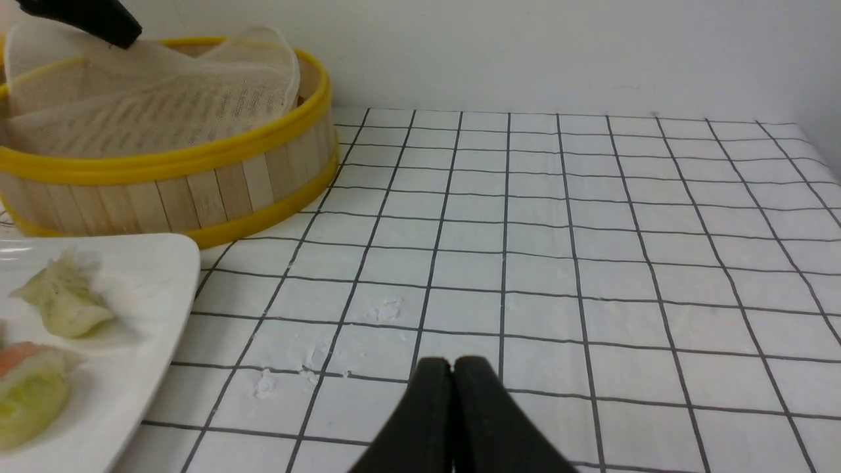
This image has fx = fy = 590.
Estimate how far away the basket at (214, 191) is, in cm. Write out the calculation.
True span ~ 23.3 cm
Edges: (16, 225), (331, 124)
Span in pixels = sqrt((331 - 16)**2 + (225 - 124)**2) = 331 px
Distance from the camera = focal length * true span / span in pixels = 590 * 23.3 / 331 = 41.5 cm
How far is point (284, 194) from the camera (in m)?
0.429
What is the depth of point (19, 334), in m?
0.331
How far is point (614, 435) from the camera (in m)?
0.274
